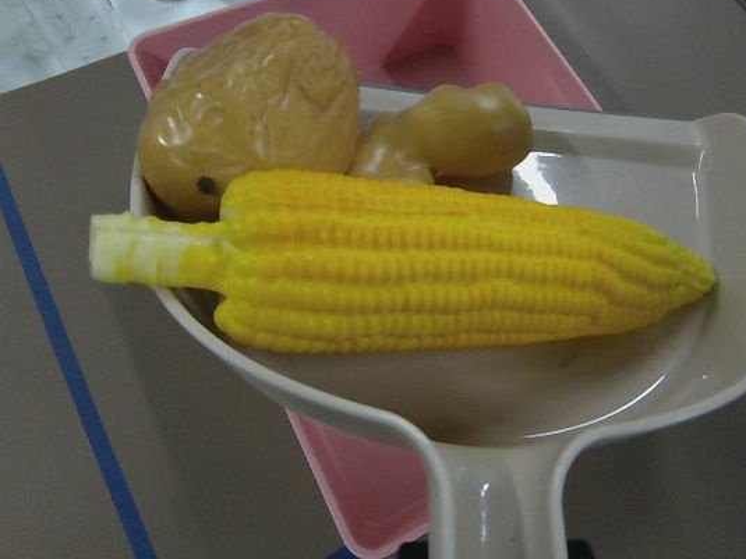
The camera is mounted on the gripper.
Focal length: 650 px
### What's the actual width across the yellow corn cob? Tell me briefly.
The yellow corn cob has a width of 1.7 inches.

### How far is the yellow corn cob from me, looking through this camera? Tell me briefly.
The distance from the camera to the yellow corn cob is 6.1 inches.

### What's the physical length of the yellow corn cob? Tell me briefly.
At its longest, the yellow corn cob measures roughly 7.0 inches.

